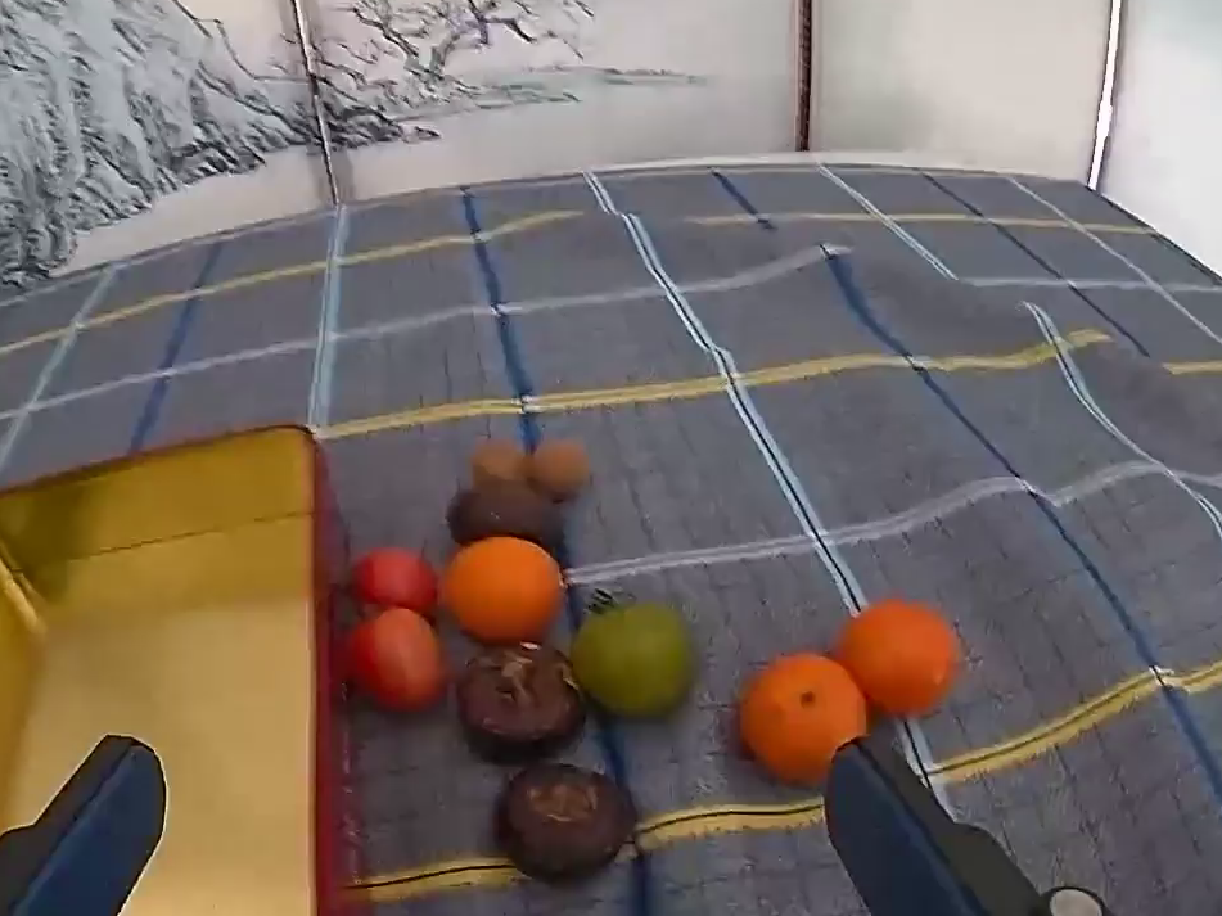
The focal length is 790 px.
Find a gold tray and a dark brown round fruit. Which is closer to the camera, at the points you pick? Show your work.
Gold tray: pixel (140, 596), depth: about 31.3 cm
Dark brown round fruit: pixel (518, 695), depth: about 23.7 cm
Comparison: 23.7 < 31.3
Closer to the camera: dark brown round fruit
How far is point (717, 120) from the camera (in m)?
0.72
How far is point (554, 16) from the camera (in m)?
0.64
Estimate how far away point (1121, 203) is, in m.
0.77
